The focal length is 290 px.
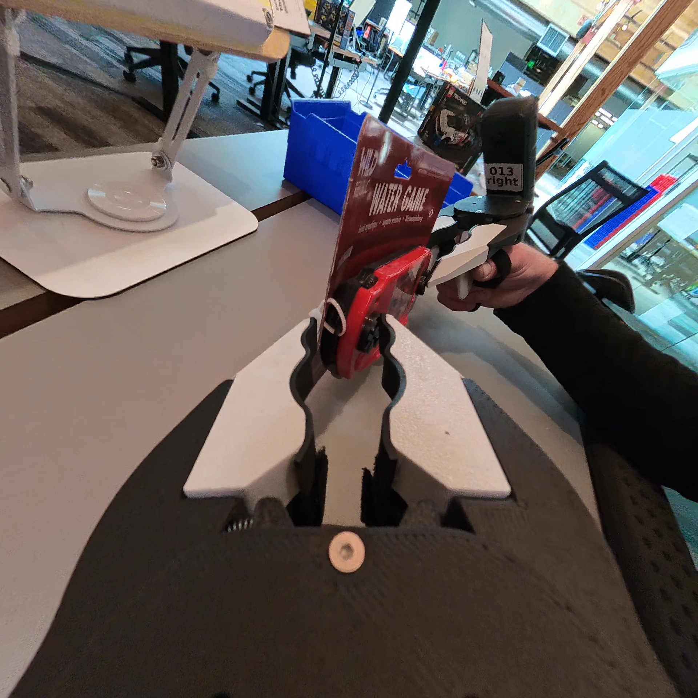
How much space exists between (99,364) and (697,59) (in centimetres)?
704.4

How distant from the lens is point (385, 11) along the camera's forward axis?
4.08m

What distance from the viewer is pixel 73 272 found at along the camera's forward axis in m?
0.23

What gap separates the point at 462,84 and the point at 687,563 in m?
6.24

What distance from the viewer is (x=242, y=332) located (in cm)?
26.2

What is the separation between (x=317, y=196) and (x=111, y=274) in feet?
1.07

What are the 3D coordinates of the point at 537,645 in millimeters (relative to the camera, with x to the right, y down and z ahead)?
(26, 40, 40)

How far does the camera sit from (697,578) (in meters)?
0.28

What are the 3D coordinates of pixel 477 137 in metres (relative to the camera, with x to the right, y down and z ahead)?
(0.620, -1.022, 1.414)

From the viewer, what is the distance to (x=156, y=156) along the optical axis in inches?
12.62

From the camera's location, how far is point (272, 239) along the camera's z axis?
36.3 cm

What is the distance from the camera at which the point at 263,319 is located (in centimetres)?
28.0

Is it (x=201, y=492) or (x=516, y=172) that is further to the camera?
(x=516, y=172)

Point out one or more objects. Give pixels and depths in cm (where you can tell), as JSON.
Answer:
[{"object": "table", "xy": [151, 358], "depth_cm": 21.4}, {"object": "carded red water-game toy", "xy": [377, 302]}]

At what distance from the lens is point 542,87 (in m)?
4.98

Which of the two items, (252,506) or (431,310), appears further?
(431,310)

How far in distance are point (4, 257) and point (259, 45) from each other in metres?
0.26

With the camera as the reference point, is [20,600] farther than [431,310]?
No
